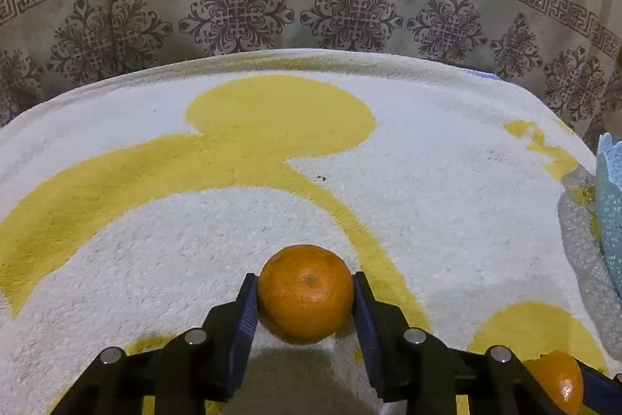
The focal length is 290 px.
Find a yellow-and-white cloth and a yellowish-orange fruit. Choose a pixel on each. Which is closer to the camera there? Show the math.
Yellow-and-white cloth: pixel (121, 210), depth ≈ 14.7 cm
Yellowish-orange fruit: pixel (304, 283), depth ≈ 10.3 cm
Comparison: 10.3 < 14.7
Answer: yellowish-orange fruit
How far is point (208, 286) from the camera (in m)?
0.128
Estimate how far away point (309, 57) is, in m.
0.275
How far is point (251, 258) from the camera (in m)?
0.138
